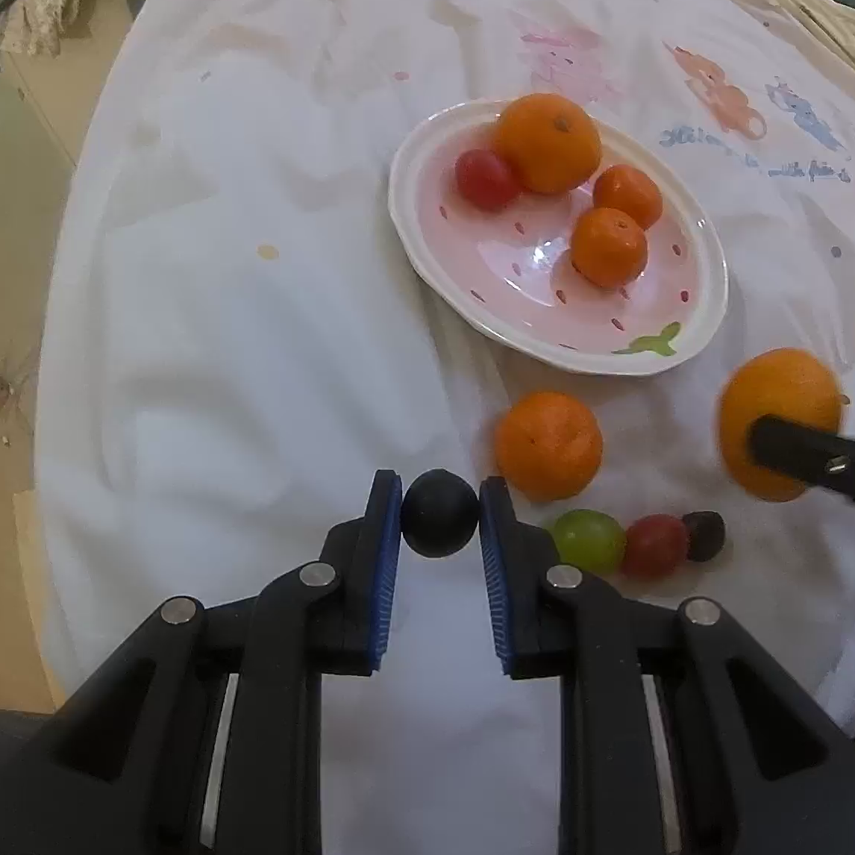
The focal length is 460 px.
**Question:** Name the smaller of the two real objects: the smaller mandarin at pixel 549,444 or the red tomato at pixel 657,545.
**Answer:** The red tomato

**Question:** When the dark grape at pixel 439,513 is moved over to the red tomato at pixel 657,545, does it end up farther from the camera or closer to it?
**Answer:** Farther

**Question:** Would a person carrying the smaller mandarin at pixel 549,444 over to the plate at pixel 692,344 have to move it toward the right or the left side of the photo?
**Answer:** Right

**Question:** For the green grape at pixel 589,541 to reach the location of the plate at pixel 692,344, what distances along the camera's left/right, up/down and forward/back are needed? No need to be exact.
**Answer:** Right by 7 cm, up by 8 cm, forward by 4 cm

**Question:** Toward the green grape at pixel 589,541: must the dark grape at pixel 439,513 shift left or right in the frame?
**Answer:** Right

